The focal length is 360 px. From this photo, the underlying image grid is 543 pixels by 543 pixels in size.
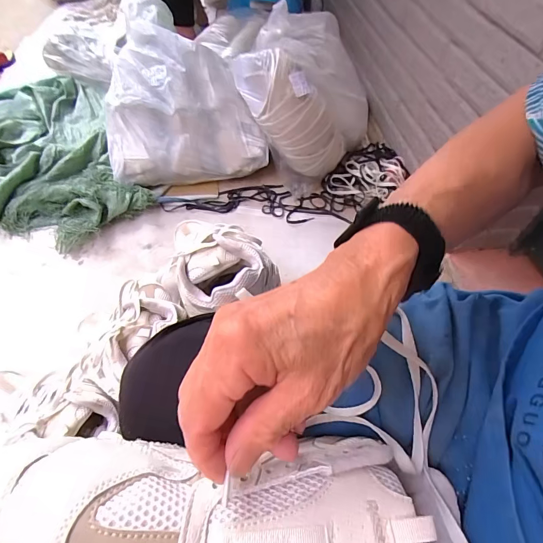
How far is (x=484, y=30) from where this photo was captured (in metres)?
0.679

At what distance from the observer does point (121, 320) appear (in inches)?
19.97

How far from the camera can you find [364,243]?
0.623 ft

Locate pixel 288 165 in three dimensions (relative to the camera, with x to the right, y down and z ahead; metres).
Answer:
(0.046, -0.279, 0.949)

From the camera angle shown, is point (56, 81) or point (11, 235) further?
point (56, 81)

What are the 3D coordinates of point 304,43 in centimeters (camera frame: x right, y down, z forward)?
(8.8, -60.3, 95.6)

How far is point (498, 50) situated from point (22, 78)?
5.882ft

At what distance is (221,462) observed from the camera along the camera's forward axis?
0.170m

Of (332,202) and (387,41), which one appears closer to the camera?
(332,202)

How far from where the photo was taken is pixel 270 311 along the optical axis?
0.163 metres

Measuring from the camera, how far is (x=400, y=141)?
3.396 ft

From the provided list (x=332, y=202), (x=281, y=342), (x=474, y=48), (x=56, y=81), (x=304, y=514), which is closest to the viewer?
(x=281, y=342)

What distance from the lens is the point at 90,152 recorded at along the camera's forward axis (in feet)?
3.346

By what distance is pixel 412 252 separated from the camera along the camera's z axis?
0.182 metres

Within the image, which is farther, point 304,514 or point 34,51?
point 34,51

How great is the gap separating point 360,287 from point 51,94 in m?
1.451

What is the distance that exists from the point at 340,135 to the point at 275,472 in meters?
0.952

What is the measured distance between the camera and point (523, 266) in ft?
2.655

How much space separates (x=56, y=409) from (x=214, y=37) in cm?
123.3

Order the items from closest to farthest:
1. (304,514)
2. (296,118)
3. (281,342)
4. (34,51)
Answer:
(281,342)
(304,514)
(296,118)
(34,51)

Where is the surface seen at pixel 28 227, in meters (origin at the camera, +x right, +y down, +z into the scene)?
(-0.612, -0.111, 0.907)

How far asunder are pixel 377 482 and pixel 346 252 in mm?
128

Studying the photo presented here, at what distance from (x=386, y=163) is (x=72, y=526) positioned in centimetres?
105.0
